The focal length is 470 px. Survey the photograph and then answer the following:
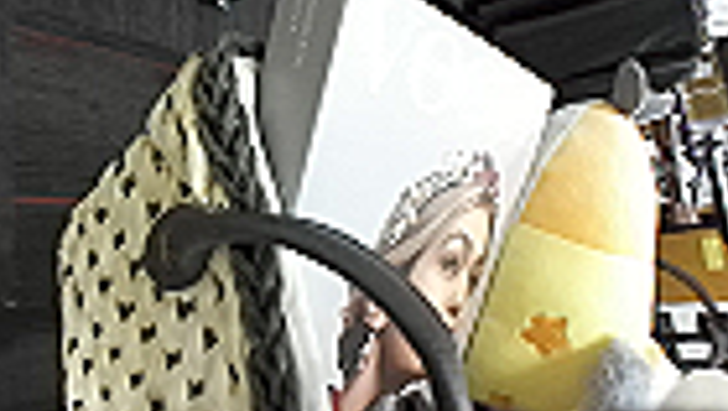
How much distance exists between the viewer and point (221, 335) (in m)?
0.136

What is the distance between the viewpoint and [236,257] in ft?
0.444

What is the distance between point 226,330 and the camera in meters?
0.134

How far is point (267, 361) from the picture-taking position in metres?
0.131
